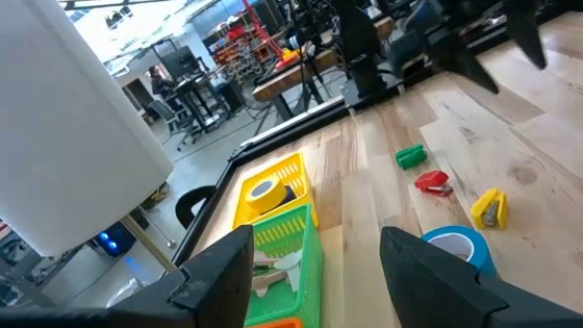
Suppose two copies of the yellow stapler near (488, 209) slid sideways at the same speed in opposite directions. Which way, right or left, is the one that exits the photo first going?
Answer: right
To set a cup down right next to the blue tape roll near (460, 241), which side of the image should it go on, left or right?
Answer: right
